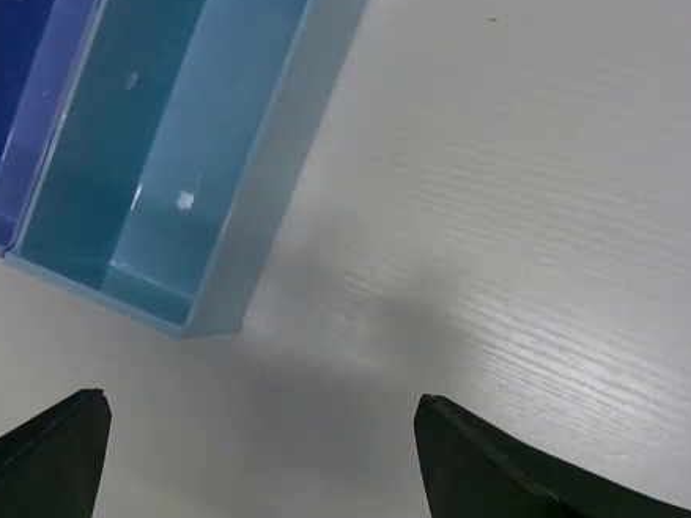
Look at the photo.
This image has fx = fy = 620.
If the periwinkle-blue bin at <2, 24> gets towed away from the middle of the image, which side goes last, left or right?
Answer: Right
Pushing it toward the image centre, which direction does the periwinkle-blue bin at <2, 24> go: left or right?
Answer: Right
